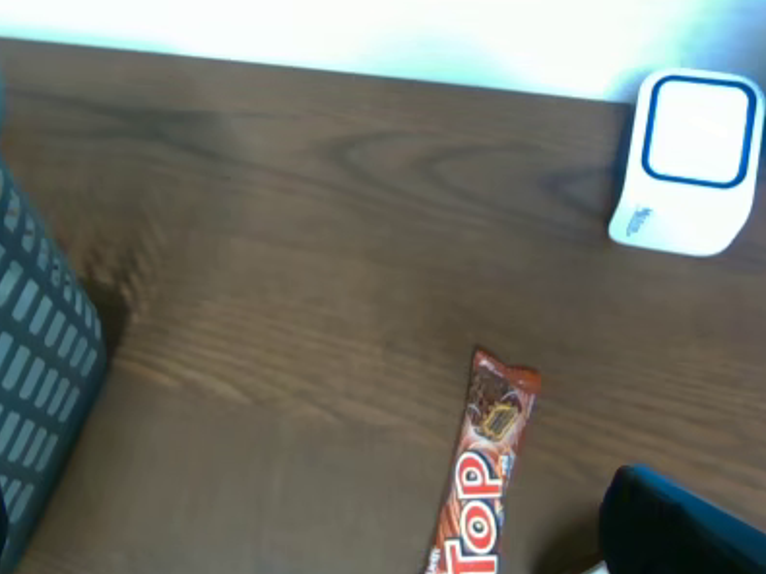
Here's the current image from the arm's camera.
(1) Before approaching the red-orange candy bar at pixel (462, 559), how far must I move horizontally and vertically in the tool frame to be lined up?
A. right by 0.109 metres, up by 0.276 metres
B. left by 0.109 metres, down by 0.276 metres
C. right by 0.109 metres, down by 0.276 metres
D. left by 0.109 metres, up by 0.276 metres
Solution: C.
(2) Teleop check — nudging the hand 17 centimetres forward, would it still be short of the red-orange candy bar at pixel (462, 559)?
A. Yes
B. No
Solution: A.
